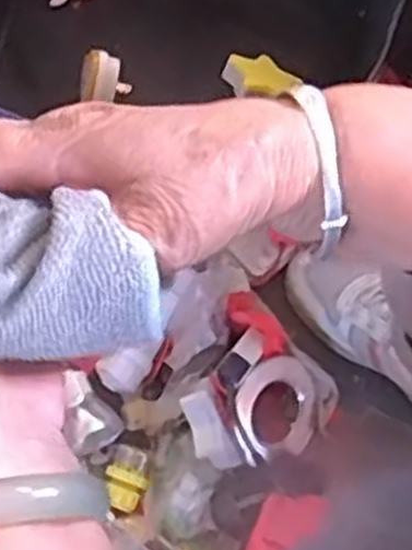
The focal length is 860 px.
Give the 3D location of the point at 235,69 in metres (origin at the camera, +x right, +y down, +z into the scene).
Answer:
(0.030, -0.209, 0.874)

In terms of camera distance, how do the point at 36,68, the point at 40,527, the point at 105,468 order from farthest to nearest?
the point at 36,68, the point at 105,468, the point at 40,527

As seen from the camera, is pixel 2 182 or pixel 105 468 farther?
pixel 105 468

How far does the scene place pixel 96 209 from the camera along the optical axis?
260mm

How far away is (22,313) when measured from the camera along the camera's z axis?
25.0cm

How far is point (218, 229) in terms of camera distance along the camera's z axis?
0.278 metres

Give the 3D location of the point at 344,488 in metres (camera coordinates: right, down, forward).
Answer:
(0.123, 0.190, 0.805)

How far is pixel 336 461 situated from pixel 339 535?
6.2 centimetres

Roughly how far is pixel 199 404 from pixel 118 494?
4.15 inches

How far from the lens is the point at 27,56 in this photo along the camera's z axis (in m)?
0.934

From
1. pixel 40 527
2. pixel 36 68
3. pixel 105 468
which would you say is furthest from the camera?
pixel 36 68

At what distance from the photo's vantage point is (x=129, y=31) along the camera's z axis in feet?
3.228

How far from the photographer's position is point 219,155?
0.907ft

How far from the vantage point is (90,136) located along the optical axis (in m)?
0.277

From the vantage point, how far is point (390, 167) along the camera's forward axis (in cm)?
29.2

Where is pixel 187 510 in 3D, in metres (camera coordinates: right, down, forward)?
(-0.017, 0.200, 0.755)

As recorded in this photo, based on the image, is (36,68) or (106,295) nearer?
(106,295)

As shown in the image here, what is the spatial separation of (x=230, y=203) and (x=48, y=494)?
10.8 cm

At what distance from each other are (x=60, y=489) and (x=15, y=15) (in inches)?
29.75

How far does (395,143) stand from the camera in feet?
0.955

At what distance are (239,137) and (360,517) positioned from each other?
0.593 m

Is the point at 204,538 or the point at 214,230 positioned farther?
the point at 204,538

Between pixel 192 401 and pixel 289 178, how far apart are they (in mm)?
482
